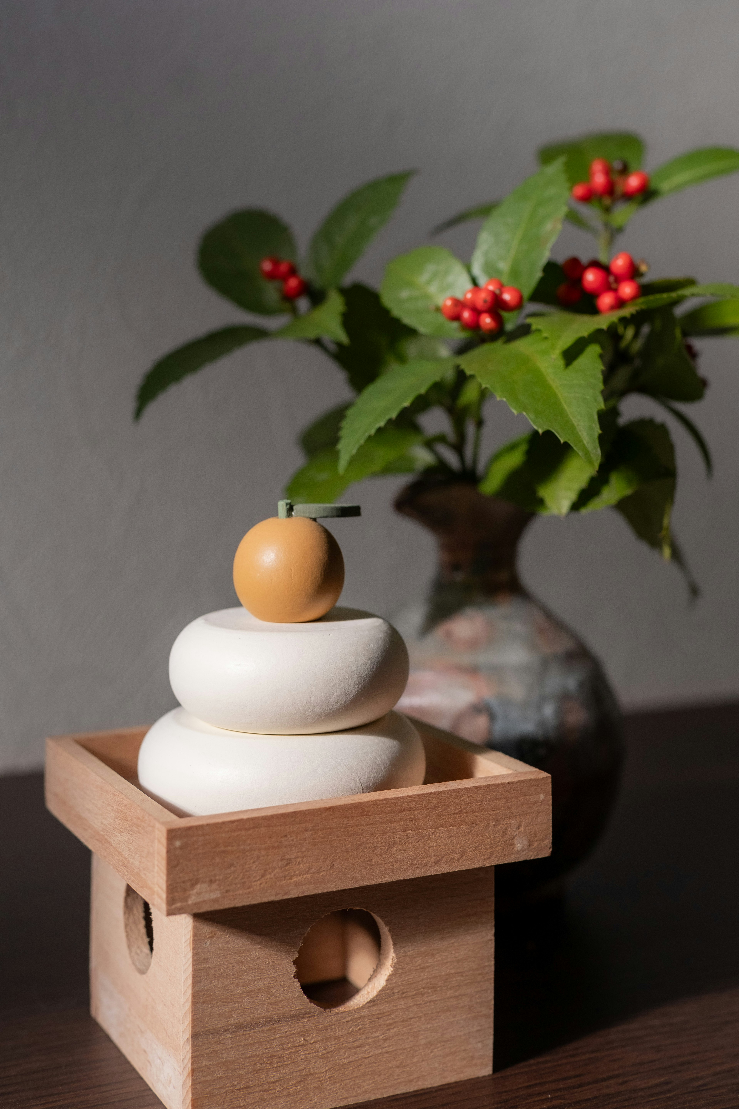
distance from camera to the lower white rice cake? 352 millimeters
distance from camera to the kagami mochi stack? 353 millimeters
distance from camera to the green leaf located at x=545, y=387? 402 millimeters
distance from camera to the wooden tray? 340 millimeters
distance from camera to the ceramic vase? 449 millimeters
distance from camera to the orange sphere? 369 millimeters
